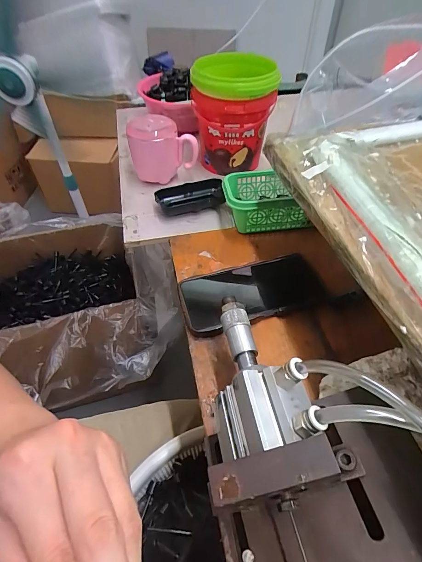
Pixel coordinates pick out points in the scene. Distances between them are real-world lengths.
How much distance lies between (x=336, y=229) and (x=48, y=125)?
1002 mm

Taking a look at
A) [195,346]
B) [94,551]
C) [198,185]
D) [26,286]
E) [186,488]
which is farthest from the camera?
[26,286]

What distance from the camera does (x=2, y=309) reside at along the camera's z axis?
802 mm

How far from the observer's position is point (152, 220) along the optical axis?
19.04 inches

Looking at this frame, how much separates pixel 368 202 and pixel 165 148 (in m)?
0.342

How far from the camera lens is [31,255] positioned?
0.887 m

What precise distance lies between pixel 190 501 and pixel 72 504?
1.044ft

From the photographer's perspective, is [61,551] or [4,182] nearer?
[61,551]

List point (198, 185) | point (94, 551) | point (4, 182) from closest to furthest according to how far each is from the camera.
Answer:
point (94, 551)
point (198, 185)
point (4, 182)

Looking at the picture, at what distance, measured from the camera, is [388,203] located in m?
0.255

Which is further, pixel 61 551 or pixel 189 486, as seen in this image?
pixel 189 486

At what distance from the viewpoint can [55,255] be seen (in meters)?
0.877

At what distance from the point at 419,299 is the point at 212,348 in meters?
0.199

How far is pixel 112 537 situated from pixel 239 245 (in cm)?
35.5

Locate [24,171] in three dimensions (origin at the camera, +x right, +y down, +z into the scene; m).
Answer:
(-0.966, -0.569, 1.620)

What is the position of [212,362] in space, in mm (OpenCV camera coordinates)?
(1, 83, 321)

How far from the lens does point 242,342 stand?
259mm

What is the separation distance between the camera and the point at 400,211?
25.1cm

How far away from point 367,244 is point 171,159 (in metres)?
0.373

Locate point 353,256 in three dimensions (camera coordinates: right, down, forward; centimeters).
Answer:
(10.5, -1.8, 23.1)

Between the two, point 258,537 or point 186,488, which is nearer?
point 258,537

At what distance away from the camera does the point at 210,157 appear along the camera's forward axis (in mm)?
543

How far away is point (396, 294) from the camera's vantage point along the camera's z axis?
0.657 feet
